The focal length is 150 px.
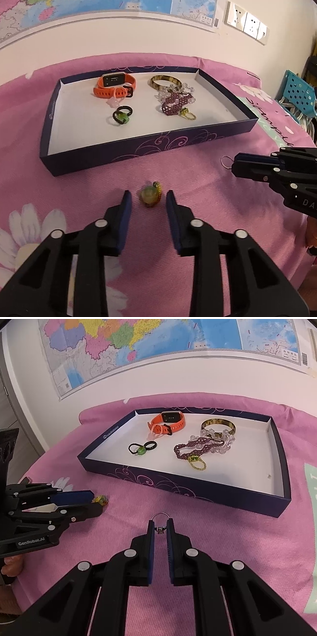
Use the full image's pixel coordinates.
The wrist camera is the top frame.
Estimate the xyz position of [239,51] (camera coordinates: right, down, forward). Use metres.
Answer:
(0.292, -0.366, 0.365)

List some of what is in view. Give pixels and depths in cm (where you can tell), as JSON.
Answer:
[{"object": "green beaded ring", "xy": [151, 193]}, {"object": "purple bead bracelet", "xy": [175, 104]}, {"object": "navy tray", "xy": [122, 155], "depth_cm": 14.3}, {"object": "tortoiseshell bangle", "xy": [166, 81]}, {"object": "blue perforated basket", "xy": [297, 95]}, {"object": "orange watch", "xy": [115, 85]}]

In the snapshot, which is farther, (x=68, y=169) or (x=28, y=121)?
(x=28, y=121)

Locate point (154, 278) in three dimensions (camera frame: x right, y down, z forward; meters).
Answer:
(-0.001, 0.091, 0.088)

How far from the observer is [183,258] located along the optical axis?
0.10 m

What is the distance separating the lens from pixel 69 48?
0.21m

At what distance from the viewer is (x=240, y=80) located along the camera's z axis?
0.44 meters

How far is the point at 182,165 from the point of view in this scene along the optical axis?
0.522 feet

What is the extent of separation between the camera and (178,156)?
16.5cm

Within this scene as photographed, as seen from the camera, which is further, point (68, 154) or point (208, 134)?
point (208, 134)

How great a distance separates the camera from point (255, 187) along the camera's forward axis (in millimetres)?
156

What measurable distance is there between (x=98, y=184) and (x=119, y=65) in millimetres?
278

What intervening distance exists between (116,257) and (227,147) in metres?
0.18

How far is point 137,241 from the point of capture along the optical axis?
105mm

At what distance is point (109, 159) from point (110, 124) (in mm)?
58

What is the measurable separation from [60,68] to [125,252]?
1.145 feet

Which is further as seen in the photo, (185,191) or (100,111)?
(100,111)

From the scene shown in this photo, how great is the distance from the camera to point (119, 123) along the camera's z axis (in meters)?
0.18
